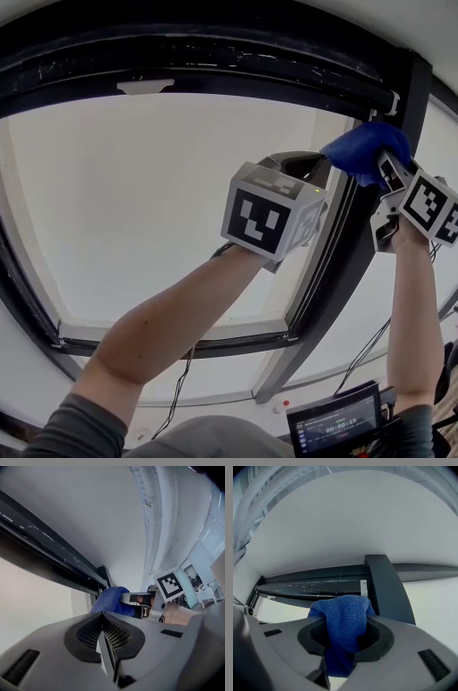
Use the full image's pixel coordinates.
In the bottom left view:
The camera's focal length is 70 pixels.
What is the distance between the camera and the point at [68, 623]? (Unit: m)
Looking through the camera, the point at [68, 623] is about 0.058m away.

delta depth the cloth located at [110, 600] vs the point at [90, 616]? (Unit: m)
From the viewpoint, the cloth located at [110, 600] is farther than the point at [90, 616] by approximately 0.064m.

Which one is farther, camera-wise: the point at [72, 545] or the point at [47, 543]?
Of the pair the point at [72, 545] and the point at [47, 543], the one farther out is the point at [72, 545].

